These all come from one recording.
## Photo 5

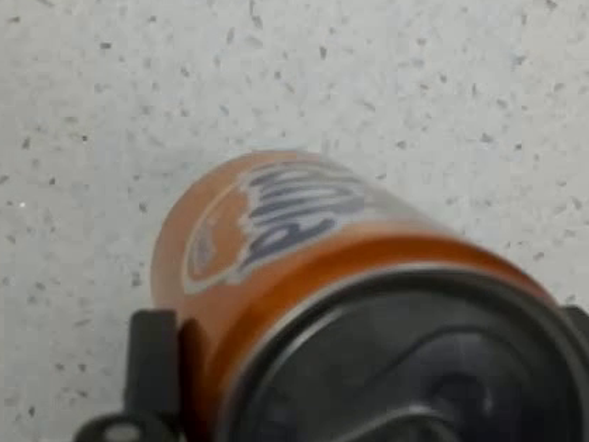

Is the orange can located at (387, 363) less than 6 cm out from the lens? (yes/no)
no
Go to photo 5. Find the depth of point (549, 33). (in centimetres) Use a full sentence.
Measured from the camera, point (549, 33) is 28.5 cm away.
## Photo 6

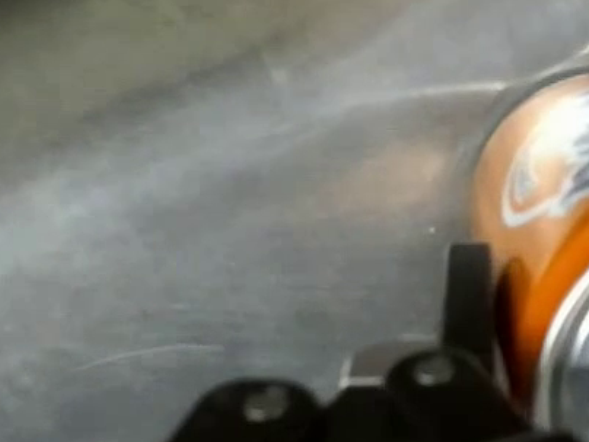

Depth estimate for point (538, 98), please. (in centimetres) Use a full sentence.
Looking through the camera, point (538, 98) is about 19.8 cm away.
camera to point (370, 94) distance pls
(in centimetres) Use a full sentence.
The z-distance from the camera to point (370, 94) is 21.2 cm.
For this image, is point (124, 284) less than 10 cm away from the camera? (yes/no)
no
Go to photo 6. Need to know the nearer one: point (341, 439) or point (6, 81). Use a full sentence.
In the depth comparison of point (341, 439) and point (6, 81), the closer one is point (341, 439).
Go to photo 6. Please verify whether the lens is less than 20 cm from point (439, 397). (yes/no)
yes
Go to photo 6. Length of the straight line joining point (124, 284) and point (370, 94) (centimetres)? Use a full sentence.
Between point (124, 284) and point (370, 94), the distance is 6.5 cm.
